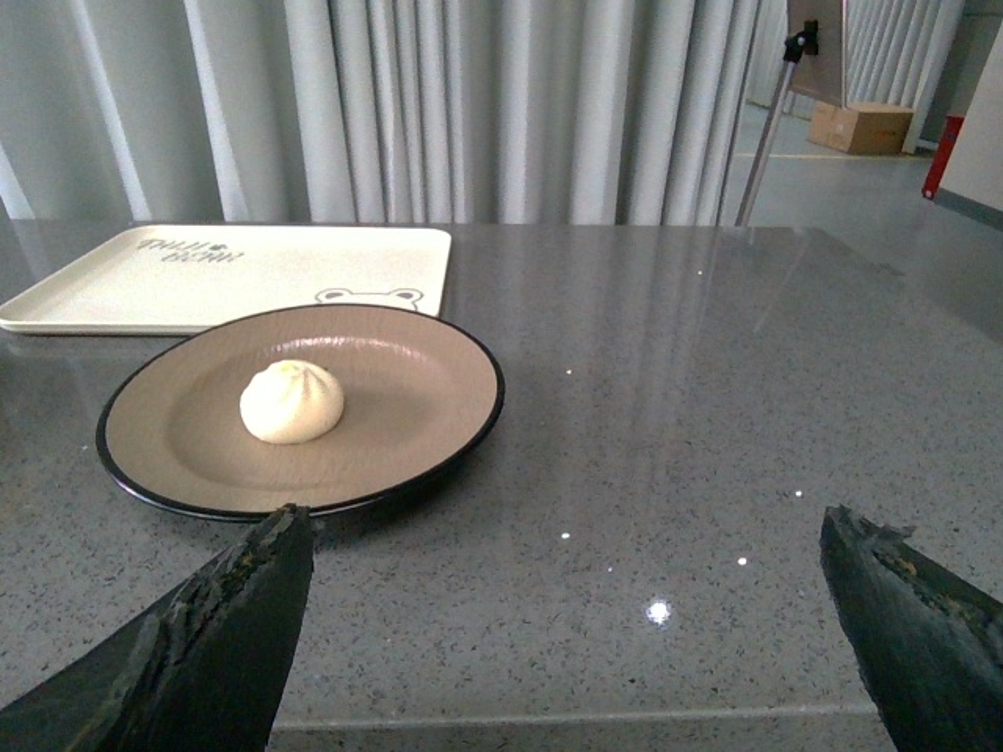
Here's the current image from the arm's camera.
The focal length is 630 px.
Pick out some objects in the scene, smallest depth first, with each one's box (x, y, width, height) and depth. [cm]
1. brown plate: [97, 306, 408, 214]; 40.4 cm
2. cream rectangular tray: [0, 226, 451, 109]; 63.0 cm
3. white curtain: [0, 0, 759, 224]; 77.1 cm

